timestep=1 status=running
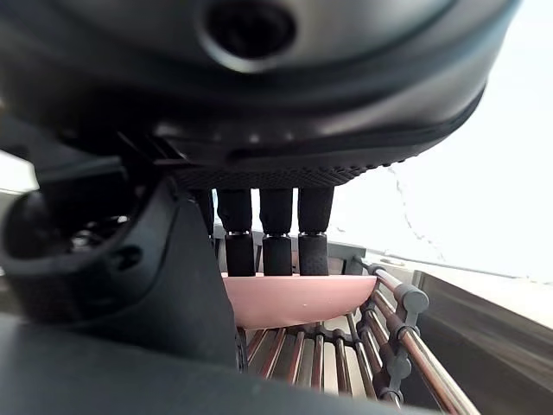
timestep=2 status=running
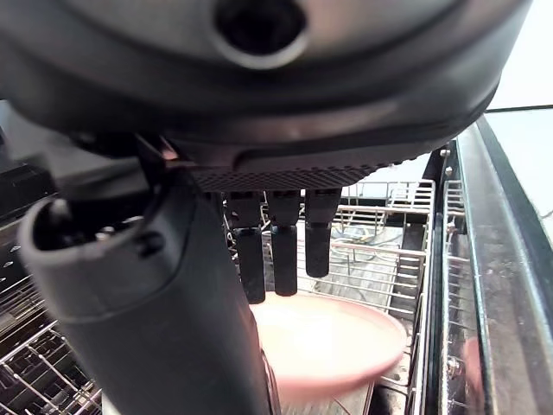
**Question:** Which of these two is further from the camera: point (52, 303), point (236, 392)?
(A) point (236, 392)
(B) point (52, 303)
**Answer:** A

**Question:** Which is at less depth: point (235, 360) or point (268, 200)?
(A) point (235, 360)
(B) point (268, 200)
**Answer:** A

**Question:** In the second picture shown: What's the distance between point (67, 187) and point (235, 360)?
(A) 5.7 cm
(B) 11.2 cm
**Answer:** A

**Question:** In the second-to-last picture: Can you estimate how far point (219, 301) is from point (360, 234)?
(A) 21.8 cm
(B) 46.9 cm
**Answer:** B

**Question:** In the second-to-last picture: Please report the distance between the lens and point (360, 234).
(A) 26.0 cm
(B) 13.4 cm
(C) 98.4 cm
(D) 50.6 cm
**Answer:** D

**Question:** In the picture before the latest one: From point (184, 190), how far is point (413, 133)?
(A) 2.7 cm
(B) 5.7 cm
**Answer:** B

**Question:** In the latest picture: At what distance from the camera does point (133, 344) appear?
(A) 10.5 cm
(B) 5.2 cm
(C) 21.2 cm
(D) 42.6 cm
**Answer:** B

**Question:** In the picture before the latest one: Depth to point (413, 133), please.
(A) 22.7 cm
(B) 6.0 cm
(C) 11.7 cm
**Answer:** B

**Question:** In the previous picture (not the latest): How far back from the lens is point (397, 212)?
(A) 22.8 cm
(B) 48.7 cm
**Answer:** B

